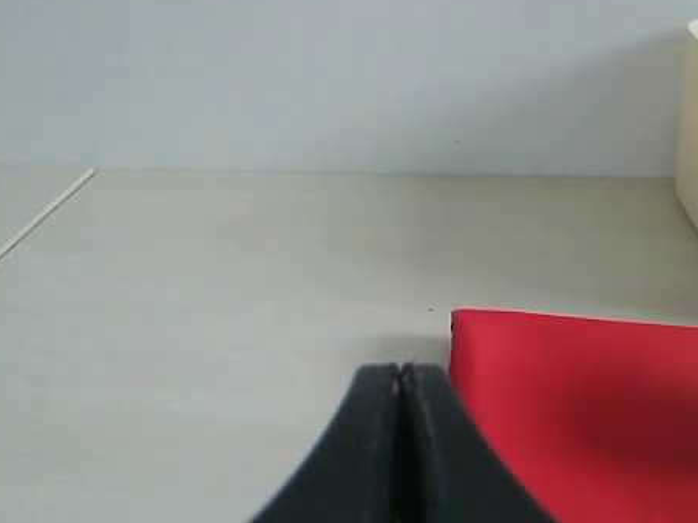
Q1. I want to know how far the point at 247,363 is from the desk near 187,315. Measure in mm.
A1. 72 millimeters

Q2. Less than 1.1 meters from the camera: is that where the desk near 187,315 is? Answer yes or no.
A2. yes

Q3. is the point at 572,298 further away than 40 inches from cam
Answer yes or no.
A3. no

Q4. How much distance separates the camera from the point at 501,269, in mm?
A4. 552 millimeters

